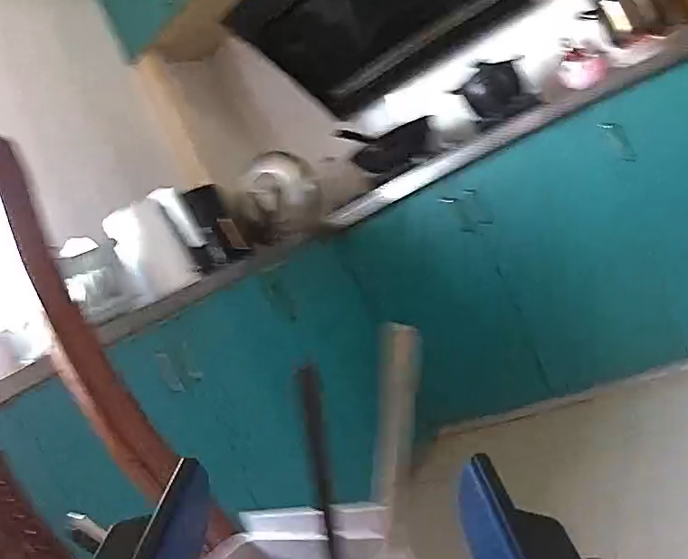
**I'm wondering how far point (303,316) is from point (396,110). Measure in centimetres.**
89.8 centimetres

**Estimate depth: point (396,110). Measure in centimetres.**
192.5 centimetres

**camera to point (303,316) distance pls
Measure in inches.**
56.9 inches

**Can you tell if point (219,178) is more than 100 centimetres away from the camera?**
yep

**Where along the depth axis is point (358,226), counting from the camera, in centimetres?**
162.1 centimetres

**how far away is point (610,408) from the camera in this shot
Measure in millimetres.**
1316 millimetres

